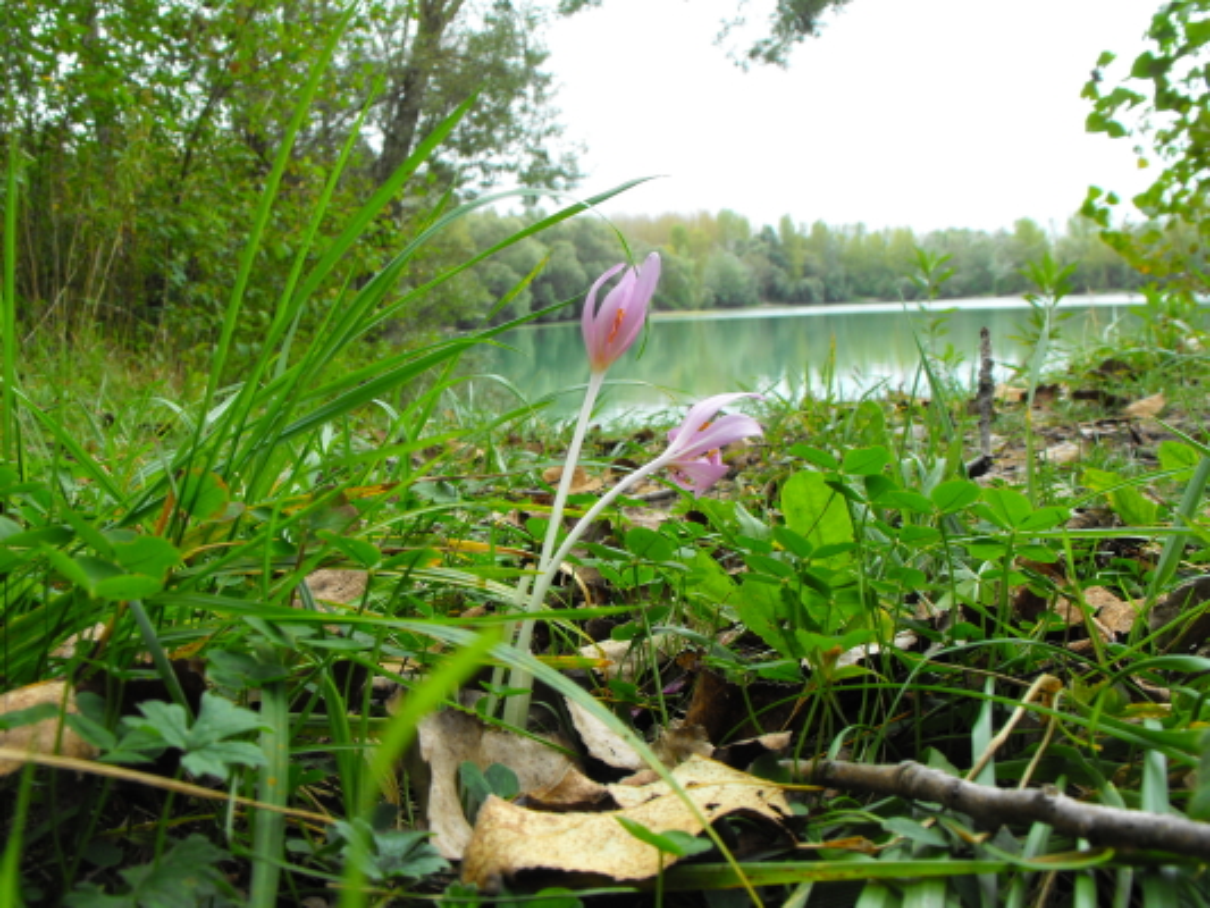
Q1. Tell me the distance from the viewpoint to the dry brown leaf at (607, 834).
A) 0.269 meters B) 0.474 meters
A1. A

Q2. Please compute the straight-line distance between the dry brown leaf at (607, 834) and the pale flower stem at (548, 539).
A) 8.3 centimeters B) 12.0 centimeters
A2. A

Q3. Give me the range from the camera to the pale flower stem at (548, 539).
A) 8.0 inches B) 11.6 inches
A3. B

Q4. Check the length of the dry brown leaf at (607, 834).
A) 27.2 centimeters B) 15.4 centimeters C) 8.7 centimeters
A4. C

